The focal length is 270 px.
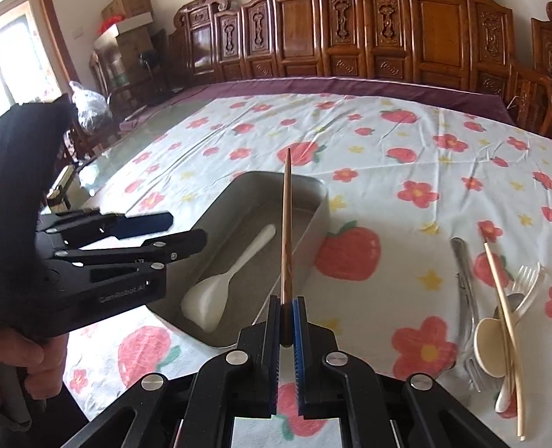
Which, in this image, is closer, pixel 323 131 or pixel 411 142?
pixel 411 142

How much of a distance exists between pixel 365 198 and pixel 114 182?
55.8 centimetres

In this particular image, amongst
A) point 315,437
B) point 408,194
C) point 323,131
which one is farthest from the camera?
point 323,131

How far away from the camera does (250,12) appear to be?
1193 mm

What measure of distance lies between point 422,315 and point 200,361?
21.3 centimetres

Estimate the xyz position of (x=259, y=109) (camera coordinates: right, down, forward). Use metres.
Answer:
(-0.044, -0.294, 0.654)

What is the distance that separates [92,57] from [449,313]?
7.668ft

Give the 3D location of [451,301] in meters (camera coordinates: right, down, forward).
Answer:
(0.168, 0.073, 0.213)

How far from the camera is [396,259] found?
263 millimetres

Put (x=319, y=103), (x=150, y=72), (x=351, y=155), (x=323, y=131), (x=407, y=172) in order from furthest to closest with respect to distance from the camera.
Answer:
(x=150, y=72) → (x=319, y=103) → (x=323, y=131) → (x=351, y=155) → (x=407, y=172)

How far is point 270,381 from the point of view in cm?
7.1

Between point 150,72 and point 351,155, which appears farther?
point 150,72

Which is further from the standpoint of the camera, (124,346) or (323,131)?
(323,131)

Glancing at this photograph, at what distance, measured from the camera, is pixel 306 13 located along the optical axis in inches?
41.70

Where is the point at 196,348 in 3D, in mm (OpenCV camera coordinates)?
(-79, 120, 237)

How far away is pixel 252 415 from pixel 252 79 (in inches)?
64.60

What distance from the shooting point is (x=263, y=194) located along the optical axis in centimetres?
35.7

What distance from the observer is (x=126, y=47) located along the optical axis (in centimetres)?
140.9

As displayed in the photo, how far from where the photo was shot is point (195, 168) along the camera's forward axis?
49.5 centimetres

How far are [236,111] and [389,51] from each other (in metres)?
0.83

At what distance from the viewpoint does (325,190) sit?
0.940 ft

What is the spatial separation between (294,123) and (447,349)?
0.50 m

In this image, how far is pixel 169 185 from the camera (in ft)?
1.55
